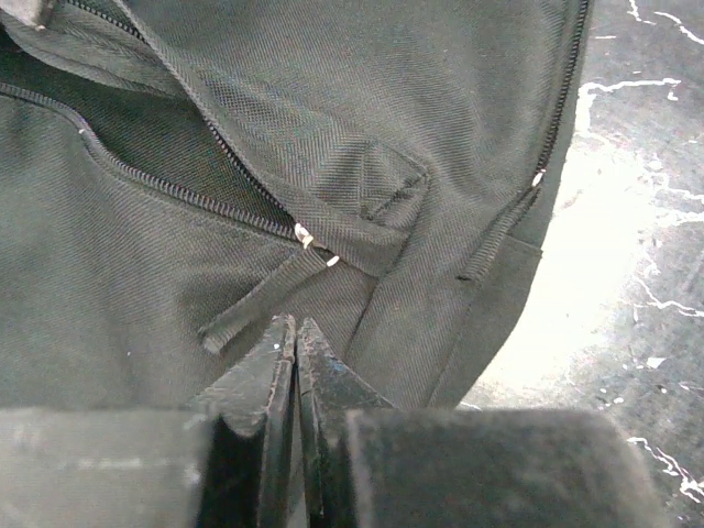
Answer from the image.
- camera-to-pixel x=474, y=94 distance: 7 inches
- pixel x=285, y=277/the bare tabletop @ x=680, y=220 closer to camera: pixel x=285, y=277
- estimated depth of the partly open zip @ x=176, y=193: 7 inches
- viewer distance to pixel x=63, y=348: 7 inches
- pixel x=556, y=242 depth: 10 inches
